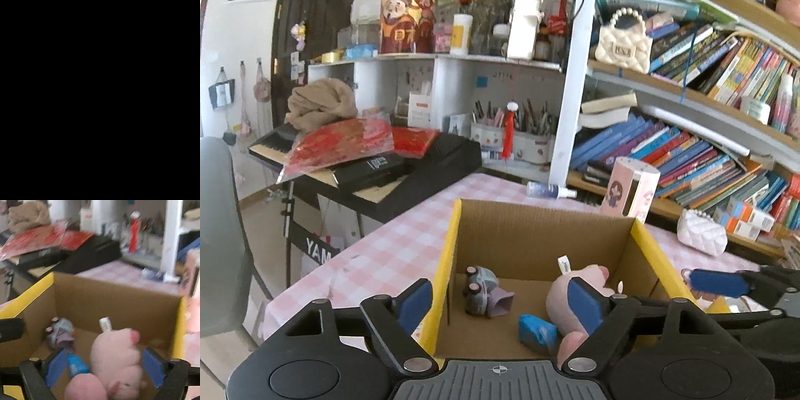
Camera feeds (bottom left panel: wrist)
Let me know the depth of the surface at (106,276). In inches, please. about 24 in
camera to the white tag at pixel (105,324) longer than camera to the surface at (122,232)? no
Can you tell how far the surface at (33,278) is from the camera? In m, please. about 0.60 m
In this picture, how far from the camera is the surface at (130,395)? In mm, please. about 214 mm
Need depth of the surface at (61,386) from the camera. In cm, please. about 26 cm
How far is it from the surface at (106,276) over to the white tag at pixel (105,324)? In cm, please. about 34 cm
